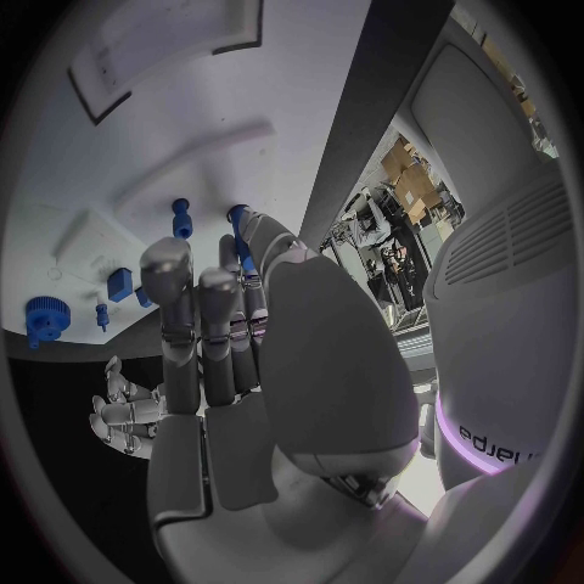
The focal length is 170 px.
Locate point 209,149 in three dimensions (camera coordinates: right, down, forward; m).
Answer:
(-0.045, -0.065, 0.074)

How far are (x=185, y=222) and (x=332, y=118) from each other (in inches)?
4.80

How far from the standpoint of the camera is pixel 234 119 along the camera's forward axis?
0.069 meters

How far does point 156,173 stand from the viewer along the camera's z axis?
67 mm

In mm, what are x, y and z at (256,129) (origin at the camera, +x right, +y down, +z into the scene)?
(-19, -79, 80)

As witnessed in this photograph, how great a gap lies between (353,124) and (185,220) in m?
0.148

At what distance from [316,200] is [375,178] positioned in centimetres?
232.4

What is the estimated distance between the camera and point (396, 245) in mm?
2337

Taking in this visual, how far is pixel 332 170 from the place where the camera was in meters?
0.155

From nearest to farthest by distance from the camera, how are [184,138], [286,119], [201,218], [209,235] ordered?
[184,138] < [286,119] < [201,218] < [209,235]

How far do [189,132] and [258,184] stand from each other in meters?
0.065

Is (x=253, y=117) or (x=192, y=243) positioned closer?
(x=253, y=117)

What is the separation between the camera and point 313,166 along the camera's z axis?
13.5 cm

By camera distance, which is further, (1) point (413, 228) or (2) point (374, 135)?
(1) point (413, 228)

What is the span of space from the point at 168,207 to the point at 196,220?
0.089 feet

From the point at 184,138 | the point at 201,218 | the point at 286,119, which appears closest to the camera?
the point at 184,138

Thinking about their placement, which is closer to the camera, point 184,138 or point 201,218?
point 184,138

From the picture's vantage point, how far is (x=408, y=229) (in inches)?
85.45

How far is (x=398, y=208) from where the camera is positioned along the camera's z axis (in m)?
2.158

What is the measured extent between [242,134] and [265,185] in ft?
0.159

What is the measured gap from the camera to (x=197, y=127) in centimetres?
6.2

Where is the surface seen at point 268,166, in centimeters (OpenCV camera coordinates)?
(-1.5, -7.6, 10.9)

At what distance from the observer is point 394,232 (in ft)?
7.660
